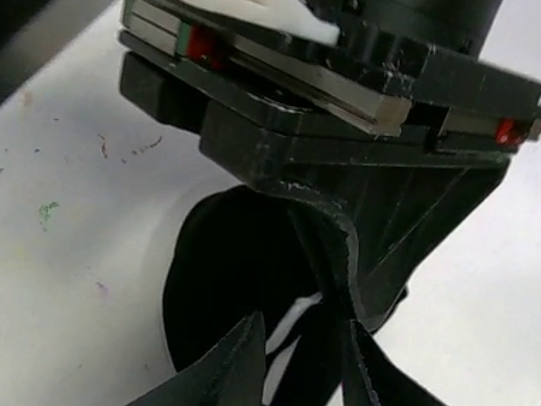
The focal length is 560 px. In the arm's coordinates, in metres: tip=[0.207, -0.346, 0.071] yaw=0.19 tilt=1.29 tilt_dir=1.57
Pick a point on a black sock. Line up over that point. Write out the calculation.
Black sock: at (228, 282)
Going straight down, the gripper lands at: (215, 361)
Gap right in the picture ≈ -0.001 m
Gap up in the picture ≈ 0.028 m
Picture right, in the arm's axes = (cos(yaw), sin(yaw)) = (cos(0.19), sin(0.19)) = (0.982, 0.189)
Picture up, in the arm's axes = (-sin(yaw), cos(yaw)) = (-0.189, 0.982)
Move = gap right * picture right + gap up * picture up = -0.001 * (0.982, 0.189) + 0.028 * (-0.189, 0.982) = (-0.006, 0.027) m
Goal = tip + move = (0.207, -0.346) + (-0.006, 0.027) = (0.201, -0.319) m
Length of the move = sqrt((-0.006)^2 + 0.027^2) = 0.028 m
Already lined up (within 0.02 m)? 0.028 >= 0.02, so no
